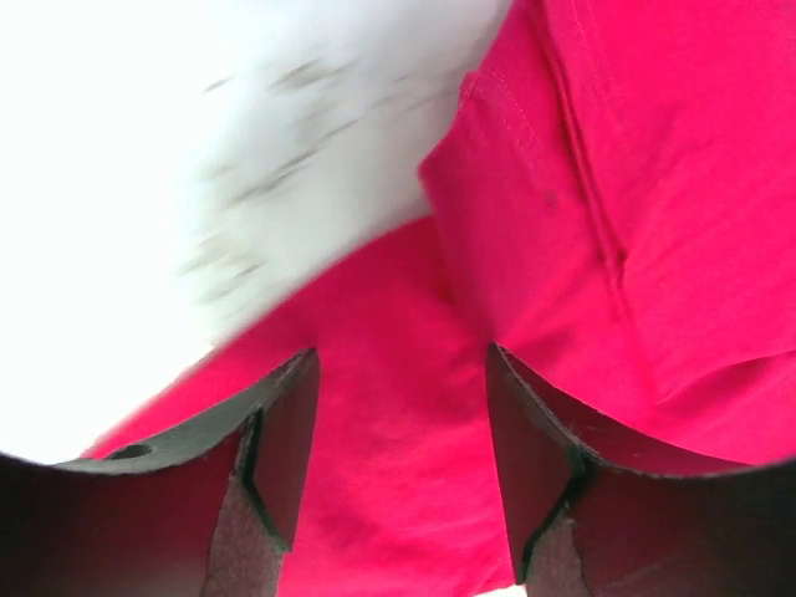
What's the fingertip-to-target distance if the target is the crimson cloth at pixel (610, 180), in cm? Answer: Around 9.5 centimetres
